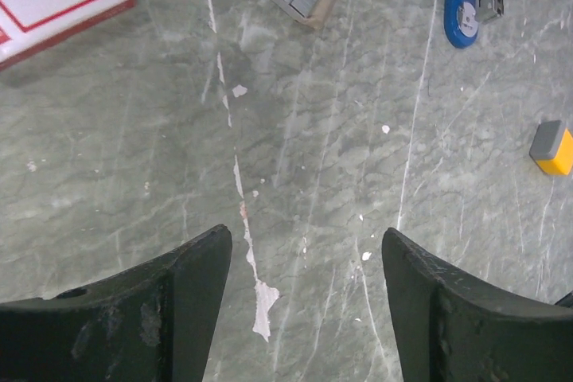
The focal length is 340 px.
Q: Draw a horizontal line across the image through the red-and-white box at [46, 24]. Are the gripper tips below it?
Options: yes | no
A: yes
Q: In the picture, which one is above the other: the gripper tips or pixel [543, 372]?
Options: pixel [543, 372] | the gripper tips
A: the gripper tips
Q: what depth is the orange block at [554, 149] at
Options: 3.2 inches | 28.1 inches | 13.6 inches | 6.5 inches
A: 13.6 inches
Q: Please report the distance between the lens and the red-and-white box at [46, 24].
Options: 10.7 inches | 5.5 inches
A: 5.5 inches
